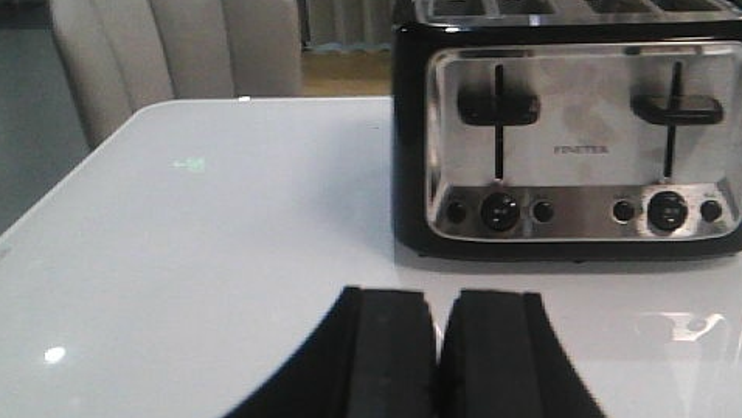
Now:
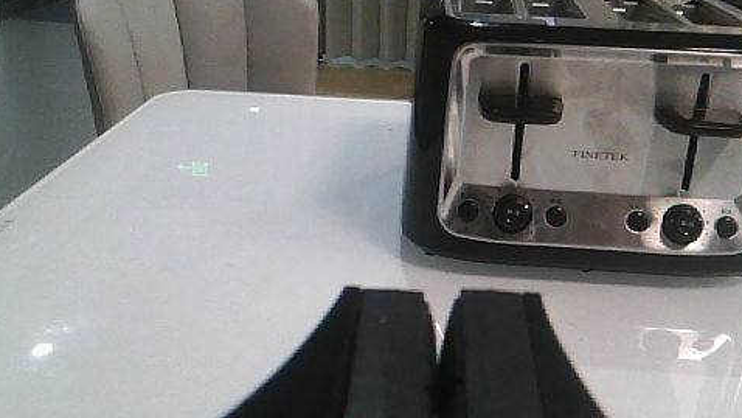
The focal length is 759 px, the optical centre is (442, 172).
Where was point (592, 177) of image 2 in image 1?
[575, 171]
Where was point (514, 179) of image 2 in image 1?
[499, 178]
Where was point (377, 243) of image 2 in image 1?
[371, 246]
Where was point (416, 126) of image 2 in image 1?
[399, 131]
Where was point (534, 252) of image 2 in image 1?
[524, 248]
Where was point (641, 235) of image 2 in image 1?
[628, 224]
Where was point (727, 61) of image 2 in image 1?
[698, 49]
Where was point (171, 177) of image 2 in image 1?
[162, 197]
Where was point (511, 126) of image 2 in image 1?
[491, 128]
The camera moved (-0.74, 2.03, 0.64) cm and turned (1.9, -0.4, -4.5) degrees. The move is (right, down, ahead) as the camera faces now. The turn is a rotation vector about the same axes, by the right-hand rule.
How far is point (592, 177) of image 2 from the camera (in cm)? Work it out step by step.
Same point in image 1: (575, 171)
Lens distortion: small
With the camera's turn undone = (575, 171) rotated by (-1.9, 0.4, 4.5) degrees = (579, 207)
Shift in y = 207 - 177 = 30 px
Pixels from centre = 207 - 172 = 35 px
Depth = (focal length · move down - pixels from centre · move ahead) / shift = (759 · 2.03 - 35 · 0.64) / 30 = (1540.77 - 22.4) / 30 = 1518.37 / 30 = 50.6 cm
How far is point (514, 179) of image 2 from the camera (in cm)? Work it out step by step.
Same point in image 1: (499, 178)
Lens distortion: small
With the camera's turn undone = (499, 178) rotated by (-1.9, 0.4, 4.5) degrees = (503, 208)
Shift in y = 208 - 179 = 29 px
Pixels from centre = 208 - 172 = 36 px
Depth = (focal length · move down - pixels from centre · move ahead) / shift = (759 · 2.03 - 36 · 0.64) / 29 = (1540.77 - 23.04) / 29 = 1517.73 / 29 = 52.3 cm
